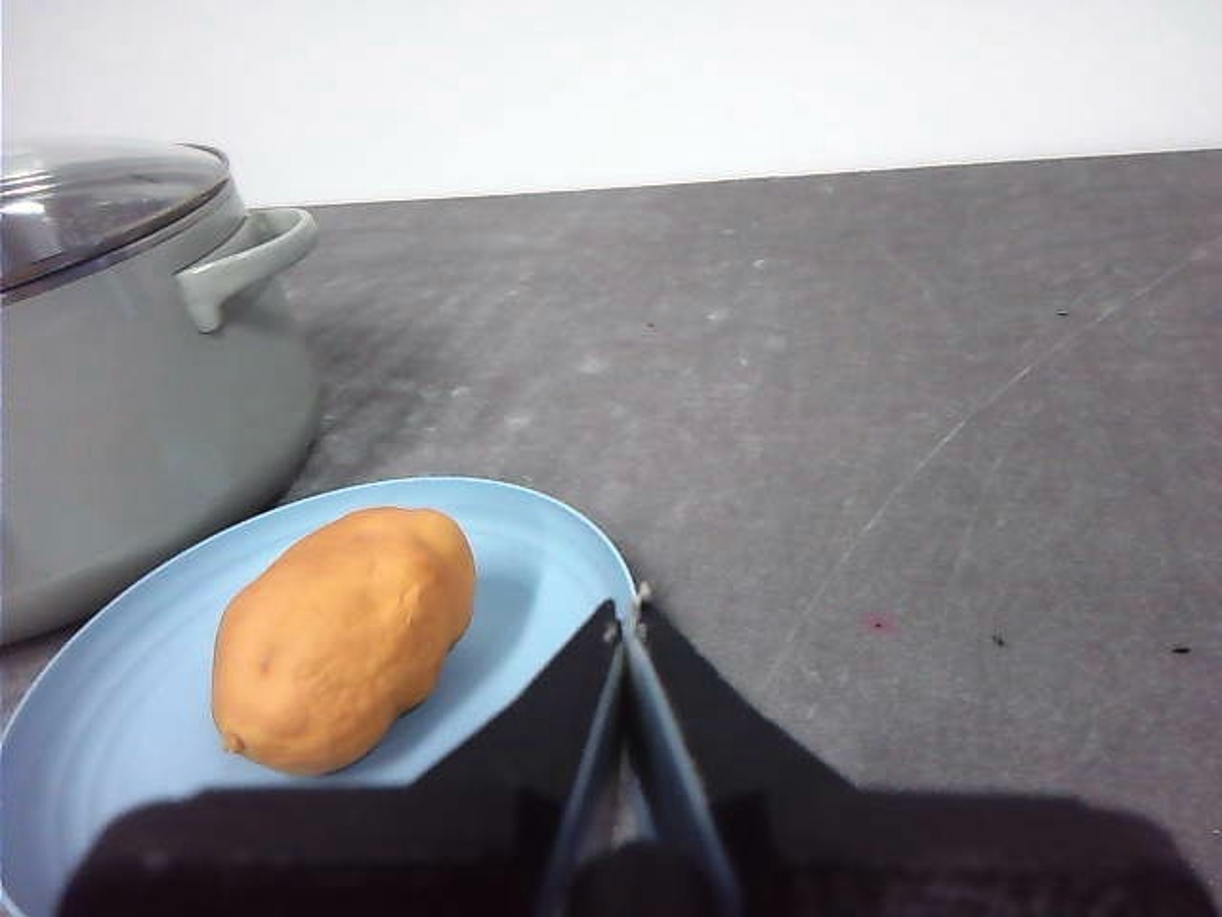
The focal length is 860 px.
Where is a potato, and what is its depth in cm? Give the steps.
Location: (333, 644)
Endpoints: (273, 563), (409, 708)
Span in pixels = √((409 - 273)² + (708 - 563)²) = 199 px
Actual span ≈ 6.1 cm
Distance from the camera = focal length · actual span / span in pixels = 860 · 6.1 / 199 = 26.4 cm
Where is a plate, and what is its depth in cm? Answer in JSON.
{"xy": [111, 734], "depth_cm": 28.8}
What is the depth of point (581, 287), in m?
0.58
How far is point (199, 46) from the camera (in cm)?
77.8
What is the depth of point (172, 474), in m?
0.33
